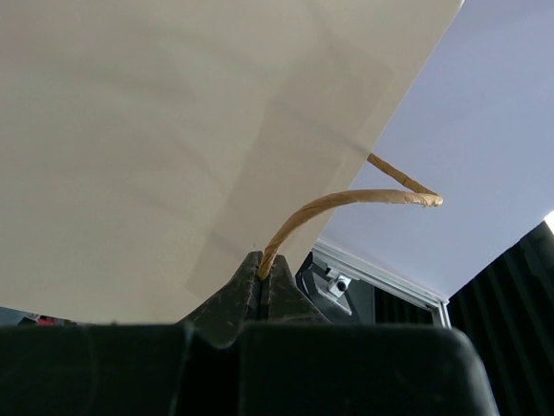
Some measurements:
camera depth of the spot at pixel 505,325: 88.7 in.
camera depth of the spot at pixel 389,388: 1.2 in.
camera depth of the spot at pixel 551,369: 73.3 in.
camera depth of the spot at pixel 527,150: 29.8 in.
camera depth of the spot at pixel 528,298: 84.9 in.
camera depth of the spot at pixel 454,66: 26.8 in.
